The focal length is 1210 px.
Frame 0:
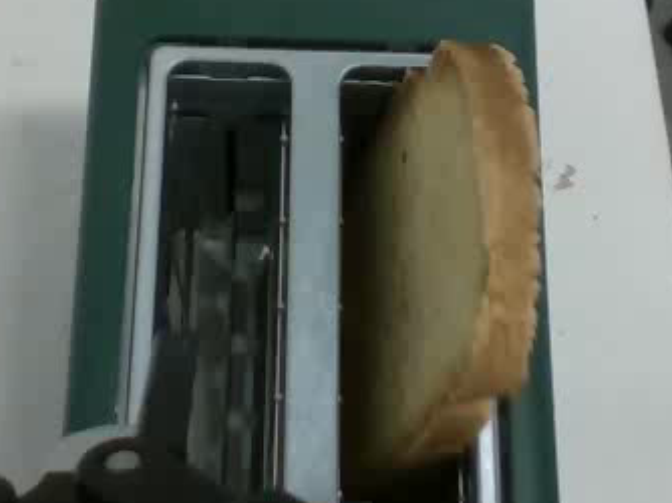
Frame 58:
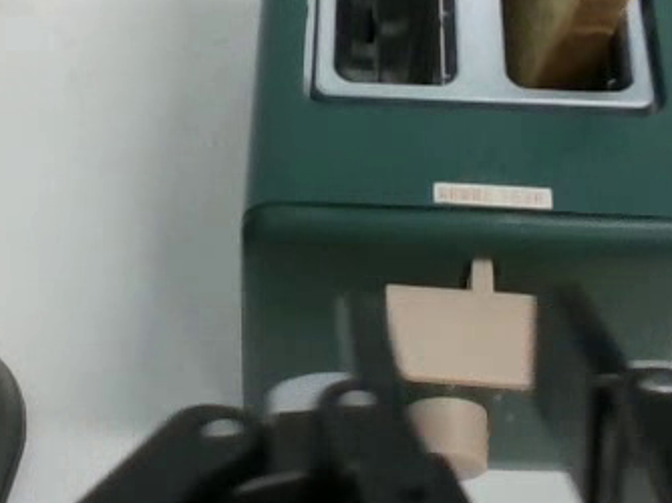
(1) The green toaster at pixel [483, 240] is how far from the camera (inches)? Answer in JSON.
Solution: {"answer_in": 12.4}
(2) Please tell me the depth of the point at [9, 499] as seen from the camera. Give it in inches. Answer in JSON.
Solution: {"answer_in": 16.8}
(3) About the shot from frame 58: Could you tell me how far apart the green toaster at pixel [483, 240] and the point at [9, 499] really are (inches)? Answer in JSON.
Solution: {"answer_in": 8.3}
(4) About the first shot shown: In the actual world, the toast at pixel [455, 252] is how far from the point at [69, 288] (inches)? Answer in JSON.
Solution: {"answer_in": 9.1}
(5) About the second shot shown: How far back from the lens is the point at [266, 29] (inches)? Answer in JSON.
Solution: {"answer_in": 13.8}
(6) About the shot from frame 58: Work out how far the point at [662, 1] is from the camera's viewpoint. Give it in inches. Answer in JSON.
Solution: {"answer_in": 14.1}
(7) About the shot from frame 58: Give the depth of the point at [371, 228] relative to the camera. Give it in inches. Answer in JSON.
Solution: {"answer_in": 12.3}
